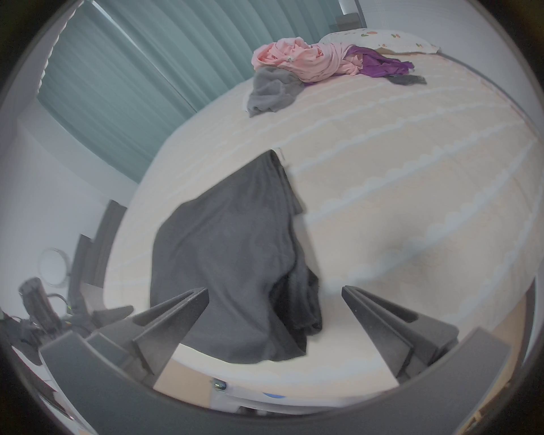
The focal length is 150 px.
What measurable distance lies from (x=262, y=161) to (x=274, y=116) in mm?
197

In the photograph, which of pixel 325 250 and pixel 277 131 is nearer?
pixel 325 250

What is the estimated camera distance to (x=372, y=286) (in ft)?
0.341

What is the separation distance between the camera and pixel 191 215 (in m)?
0.228

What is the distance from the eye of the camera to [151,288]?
20.7 centimetres

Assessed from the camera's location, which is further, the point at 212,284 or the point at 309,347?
the point at 212,284

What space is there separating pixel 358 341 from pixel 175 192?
47.5 centimetres

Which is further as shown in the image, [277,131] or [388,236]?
[277,131]

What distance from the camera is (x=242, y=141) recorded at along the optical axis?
30.8 centimetres

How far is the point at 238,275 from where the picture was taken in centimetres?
14.9

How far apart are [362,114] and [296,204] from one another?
0.671ft

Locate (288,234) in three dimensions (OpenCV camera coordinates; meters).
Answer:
(0.017, 0.017, 0.149)

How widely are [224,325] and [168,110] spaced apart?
1.879m

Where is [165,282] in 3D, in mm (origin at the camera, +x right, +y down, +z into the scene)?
(-175, 106, 197)

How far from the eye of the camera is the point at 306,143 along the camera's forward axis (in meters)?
0.215

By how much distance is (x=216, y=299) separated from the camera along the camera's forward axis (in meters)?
0.146

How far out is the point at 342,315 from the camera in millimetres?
105

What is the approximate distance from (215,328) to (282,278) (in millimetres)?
99

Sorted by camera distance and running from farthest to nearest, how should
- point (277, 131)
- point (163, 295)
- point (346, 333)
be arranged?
point (277, 131), point (163, 295), point (346, 333)

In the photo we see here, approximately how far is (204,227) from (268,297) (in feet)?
0.456

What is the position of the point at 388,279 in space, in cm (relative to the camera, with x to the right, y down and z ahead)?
(10.0, 5.2, 10.0)

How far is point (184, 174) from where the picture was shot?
1.283 feet

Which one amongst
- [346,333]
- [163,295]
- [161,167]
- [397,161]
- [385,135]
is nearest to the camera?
[346,333]
